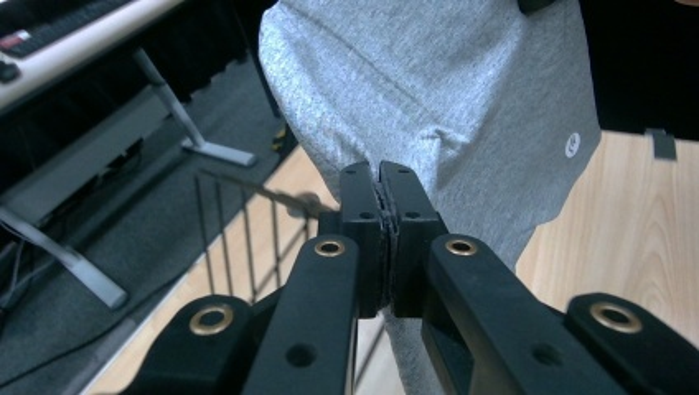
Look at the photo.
the spot at pixel (348, 241) to the spot at pixel (462, 155) straight line (cm) = 11.3
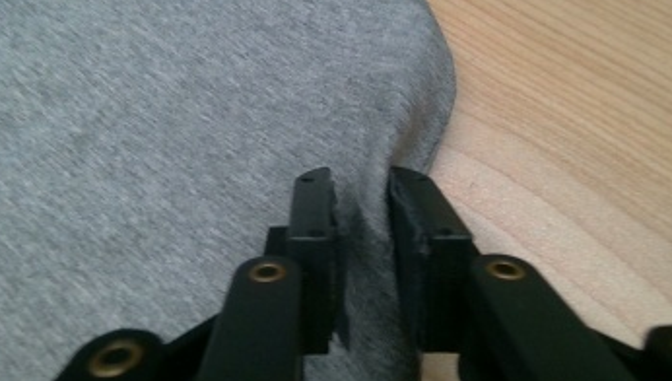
the spot at pixel (599, 18) to the spot at pixel (257, 22) straight line (cm) = 10.7
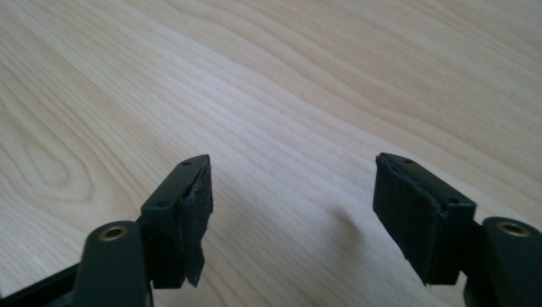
the spot at pixel (90, 41) to the spot at pixel (41, 197) straight line (cm) = 9.3
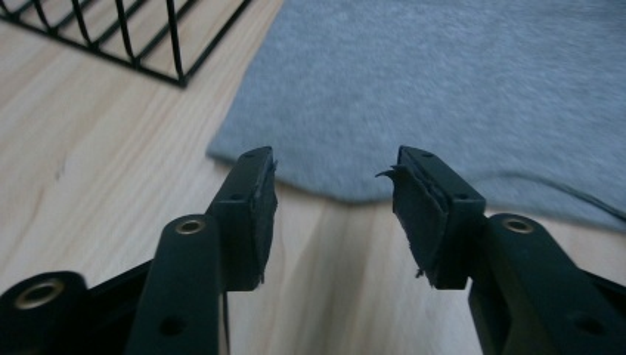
the spot at pixel (152, 33) to the spot at pixel (40, 258) straight line (cm) = 13.5
